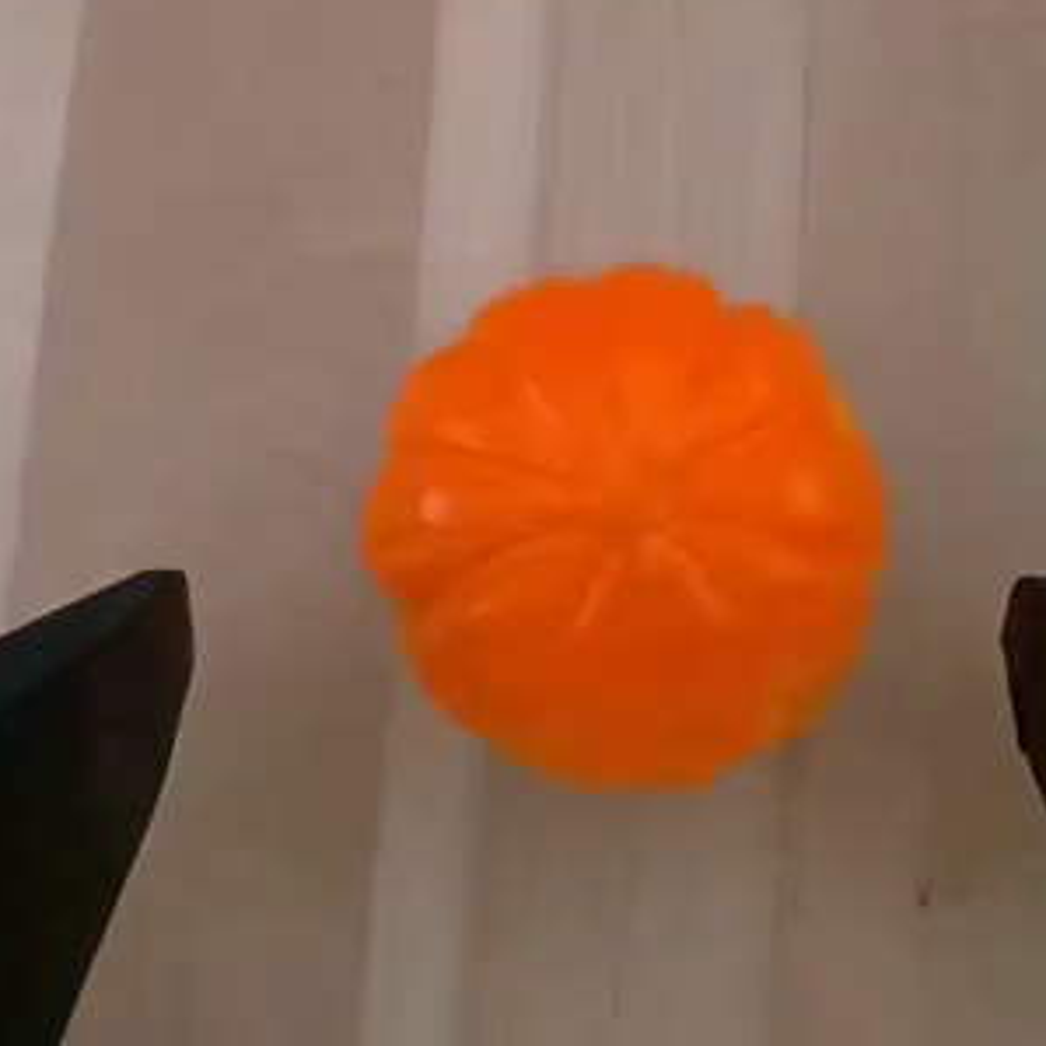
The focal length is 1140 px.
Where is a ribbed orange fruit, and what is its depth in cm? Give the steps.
Location: (624, 519)
Edge pixels: (504, 303), (748, 755)
Apparent size = sqrt((748 - 504)^2 + (755 - 303)^2) = 514 px
Physical size ≈ 4.6 cm
Distance = focal length * physical size / apparent size = 1140 * 4.6 / 514 = 10.2 cm
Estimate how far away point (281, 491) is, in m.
0.131
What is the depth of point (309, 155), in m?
0.140
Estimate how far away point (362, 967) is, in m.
0.122
